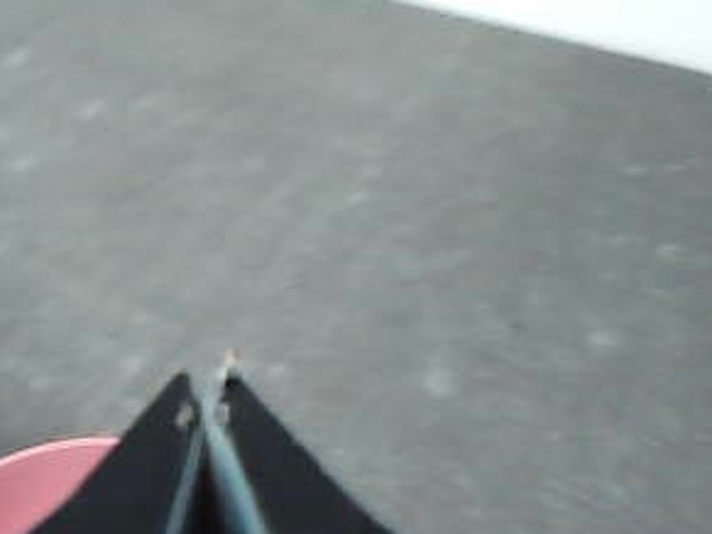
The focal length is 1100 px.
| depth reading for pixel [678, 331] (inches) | 22.8 |
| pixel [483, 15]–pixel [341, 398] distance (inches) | 15.0 |
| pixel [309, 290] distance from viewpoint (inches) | 22.6 |
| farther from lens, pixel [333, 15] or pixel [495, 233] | pixel [333, 15] |
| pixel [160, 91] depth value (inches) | 27.4 |
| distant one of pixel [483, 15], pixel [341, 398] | pixel [483, 15] |
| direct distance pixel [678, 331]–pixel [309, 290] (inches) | 7.2 |
